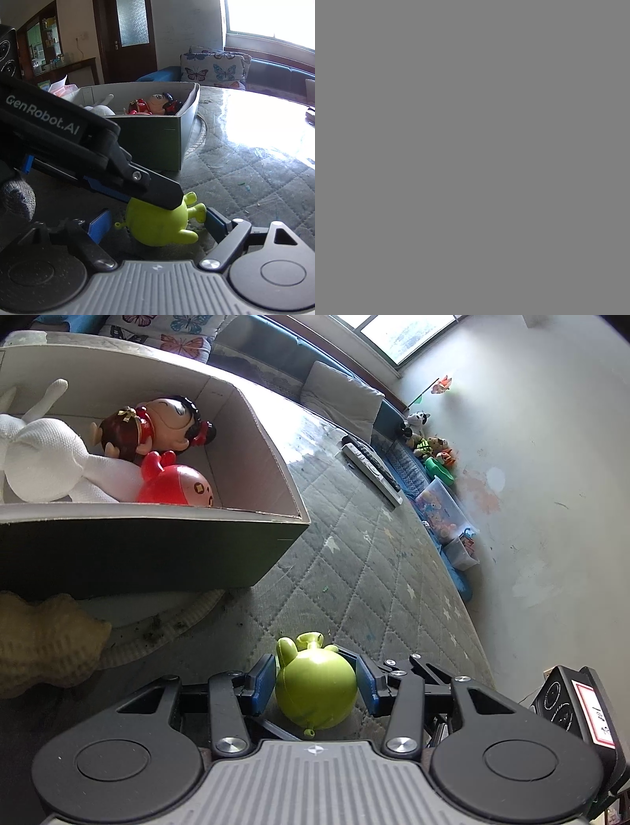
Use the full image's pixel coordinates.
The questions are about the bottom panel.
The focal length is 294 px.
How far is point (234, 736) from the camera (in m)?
0.065
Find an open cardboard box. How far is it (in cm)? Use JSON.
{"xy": [271, 472], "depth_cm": 18.8}
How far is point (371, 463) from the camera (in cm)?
56.1
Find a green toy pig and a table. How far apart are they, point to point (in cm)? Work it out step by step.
Green toy pig: at (315, 687), depth ≈ 14.1 cm
Table: at (393, 565), depth ≈ 39.5 cm
Offset across the image ≈ 13.6 cm
Depth offset = 39.5 − 14.1 = 25.4 cm
Distance = √(offset across the image² + depth offset²) = √(13.6² + 25.4²) = 28.8 cm
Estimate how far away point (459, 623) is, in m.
0.464
